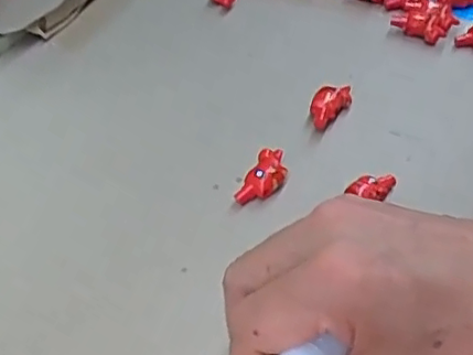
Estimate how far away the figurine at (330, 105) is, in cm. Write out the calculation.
Endpoints: (312, 122), (350, 86)
True size ≈ 3.1 cm
Size in pixels = √((350 − 312)² + (122 − 86)²) = 52 px
Focal length ≈ 650 px
Distance from the camera = focal length × true size ÷ size in pixels = 650 × 3.1 ÷ 52 = 38.8 cm
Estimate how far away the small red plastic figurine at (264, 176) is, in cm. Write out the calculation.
Endpoints: (277, 148), (242, 205)
True size ≈ 3.6 cm
Size in pixels = √((277 − 242)² + (205 − 148)²) = 67 px
Distance from the camera = focal length × true size ÷ size in pixels = 650 × 3.6 ÷ 67 = 34.9 cm
